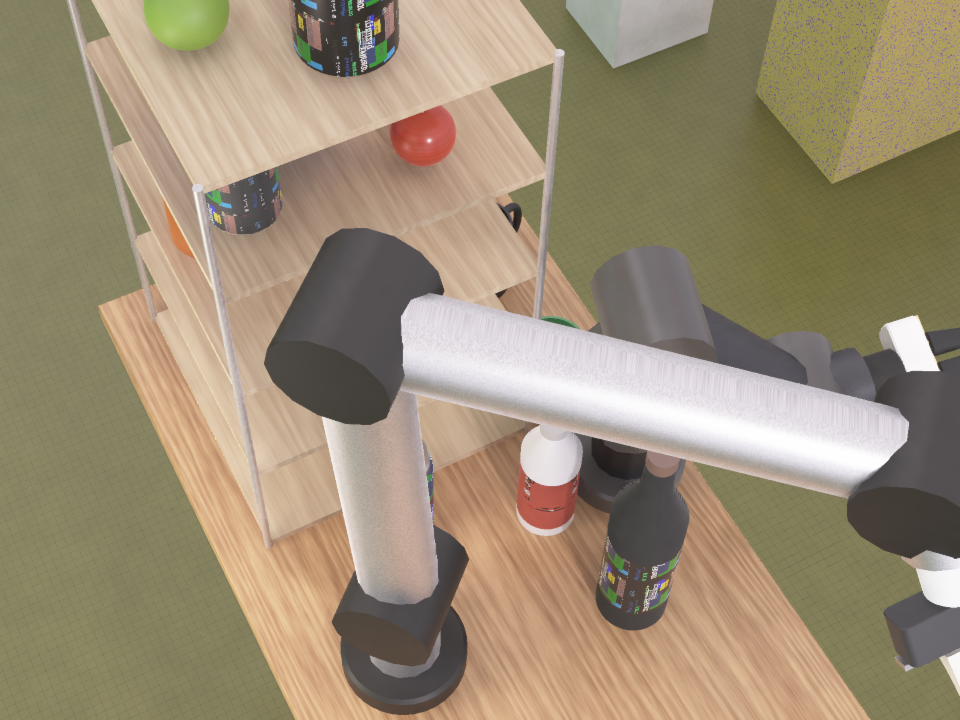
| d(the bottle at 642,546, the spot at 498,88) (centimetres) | 192 |
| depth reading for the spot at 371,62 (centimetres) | 127 |
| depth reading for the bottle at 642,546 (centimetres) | 151 |
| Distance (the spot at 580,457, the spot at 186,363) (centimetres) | 49 |
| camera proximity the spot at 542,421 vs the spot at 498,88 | spot at 542,421 |
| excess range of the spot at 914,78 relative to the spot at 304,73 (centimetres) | 170 |
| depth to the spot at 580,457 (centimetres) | 163 |
